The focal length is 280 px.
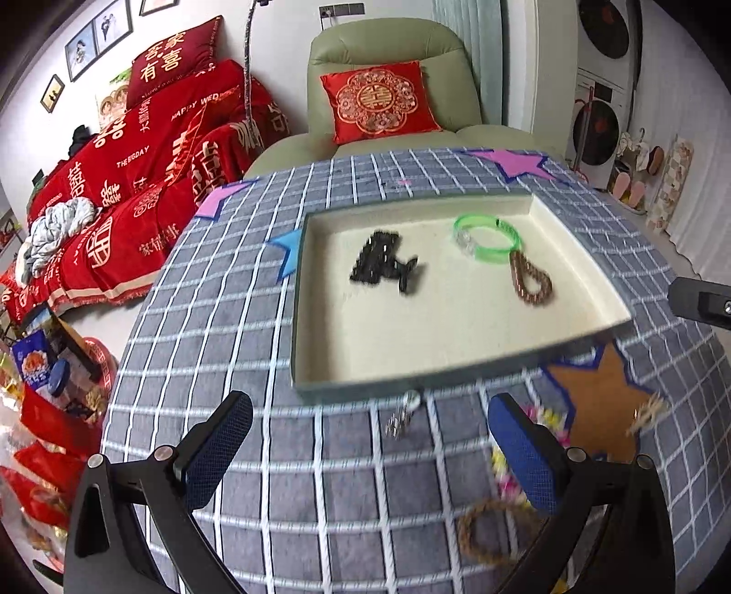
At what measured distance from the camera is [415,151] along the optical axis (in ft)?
1.628

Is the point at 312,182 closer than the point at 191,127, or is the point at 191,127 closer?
the point at 312,182

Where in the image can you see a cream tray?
(457, 360)

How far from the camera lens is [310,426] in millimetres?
185

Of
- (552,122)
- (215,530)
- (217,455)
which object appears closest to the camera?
(217,455)

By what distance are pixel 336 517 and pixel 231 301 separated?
0.756 feet

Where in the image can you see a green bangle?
[486, 235]

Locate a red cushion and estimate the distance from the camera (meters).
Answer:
(378, 103), 0.861 meters

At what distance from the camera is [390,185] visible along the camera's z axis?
0.399 m

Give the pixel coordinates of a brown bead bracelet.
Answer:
(530, 283)

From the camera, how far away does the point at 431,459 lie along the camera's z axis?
0.535 ft

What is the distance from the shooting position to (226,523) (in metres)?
0.138

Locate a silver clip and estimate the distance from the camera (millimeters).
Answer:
(402,416), 183 millimeters

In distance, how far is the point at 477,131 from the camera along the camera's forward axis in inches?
34.18

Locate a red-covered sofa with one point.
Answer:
(136, 182)

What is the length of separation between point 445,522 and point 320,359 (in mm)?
151

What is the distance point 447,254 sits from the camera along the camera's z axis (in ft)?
0.919

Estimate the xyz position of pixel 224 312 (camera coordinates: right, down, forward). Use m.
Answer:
(-0.150, 0.000, 0.265)

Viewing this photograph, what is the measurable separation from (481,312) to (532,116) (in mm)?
1268

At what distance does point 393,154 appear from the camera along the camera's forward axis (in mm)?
496

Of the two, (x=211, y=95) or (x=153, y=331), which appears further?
(x=211, y=95)

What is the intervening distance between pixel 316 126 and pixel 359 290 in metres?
1.169

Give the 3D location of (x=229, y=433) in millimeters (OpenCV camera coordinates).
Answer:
(-48, 42, 83)
